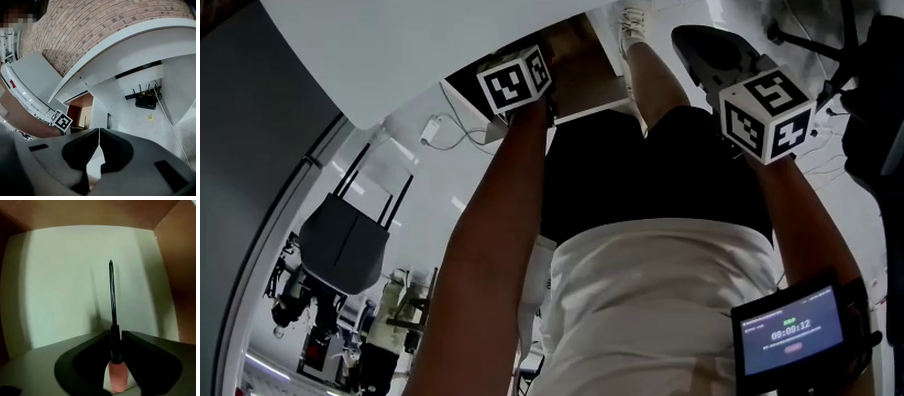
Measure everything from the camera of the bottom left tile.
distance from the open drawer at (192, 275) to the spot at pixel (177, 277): 2.8 cm
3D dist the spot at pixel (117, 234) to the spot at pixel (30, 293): 15.9 cm
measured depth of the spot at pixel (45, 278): 12.2 cm
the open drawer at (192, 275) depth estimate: 10.0 cm
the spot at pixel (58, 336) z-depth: 11.9 cm
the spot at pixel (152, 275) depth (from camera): 13.5 cm
